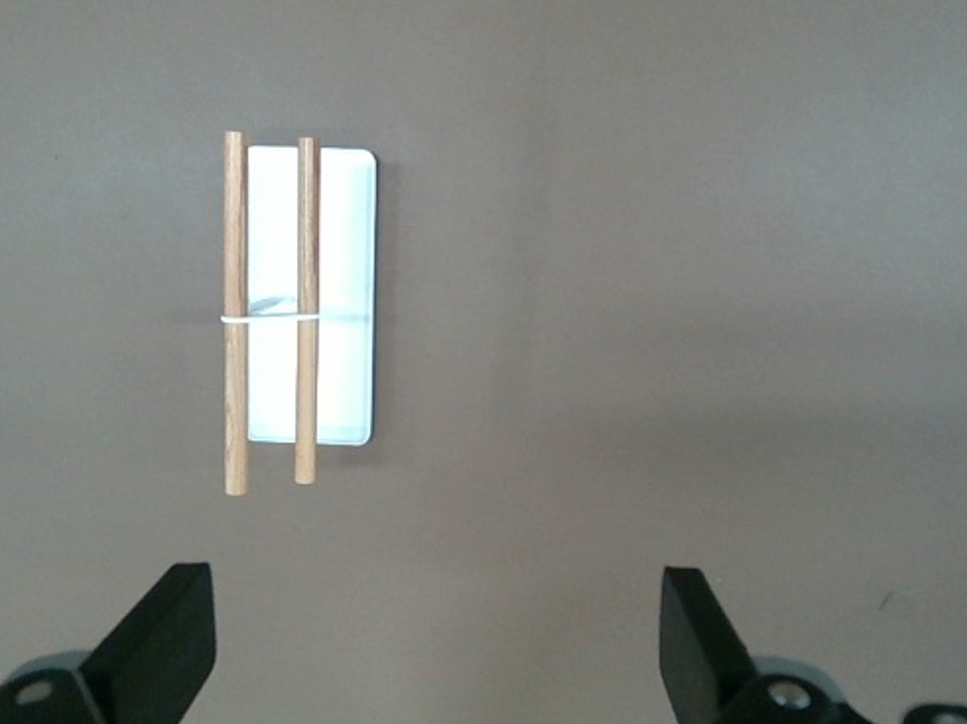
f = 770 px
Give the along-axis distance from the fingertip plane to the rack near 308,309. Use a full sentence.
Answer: The forward distance from the fingertips along the gripper's pointing direction to the rack near 308,309 is 36.9 cm.
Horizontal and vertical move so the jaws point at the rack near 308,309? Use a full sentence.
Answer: In the wrist camera view, aligning the jaws with the rack near 308,309 takes a move of 11.2 cm left and 4.1 cm up.
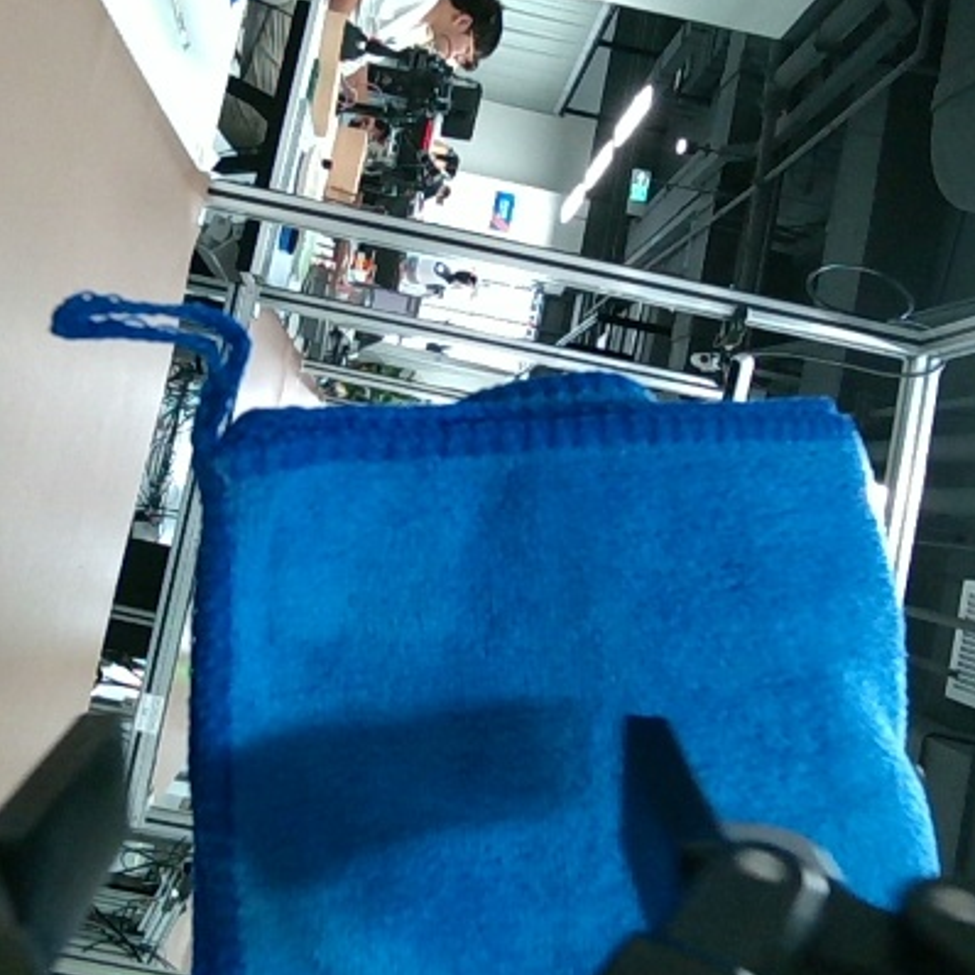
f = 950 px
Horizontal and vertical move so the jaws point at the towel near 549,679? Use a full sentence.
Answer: In the wrist camera view, aligning the jaws with the towel near 549,679 takes a move of 2.8 cm right and 2.3 cm up.
